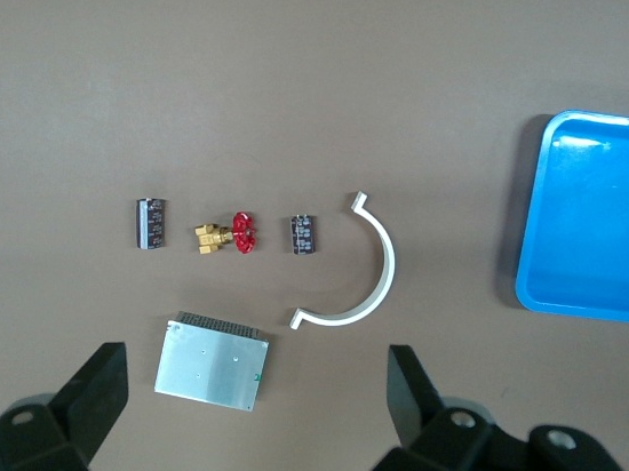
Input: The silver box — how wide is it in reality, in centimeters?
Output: About 12.6 cm.
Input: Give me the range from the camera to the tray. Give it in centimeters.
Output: About 59.9 cm.
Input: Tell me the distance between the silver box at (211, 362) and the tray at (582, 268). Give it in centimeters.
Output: About 51.4 cm.
